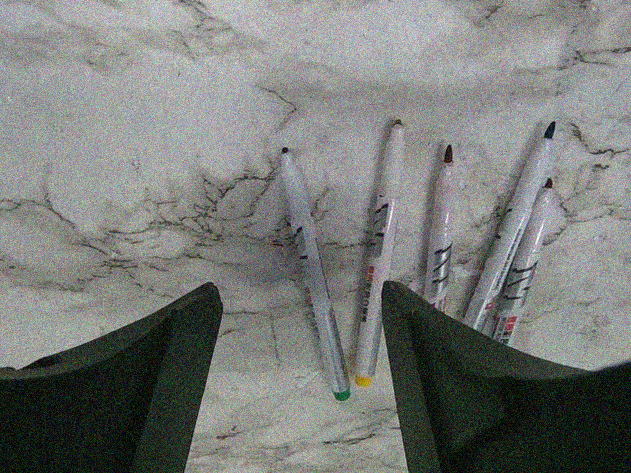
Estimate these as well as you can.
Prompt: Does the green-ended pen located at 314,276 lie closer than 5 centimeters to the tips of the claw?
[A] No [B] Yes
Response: [B]

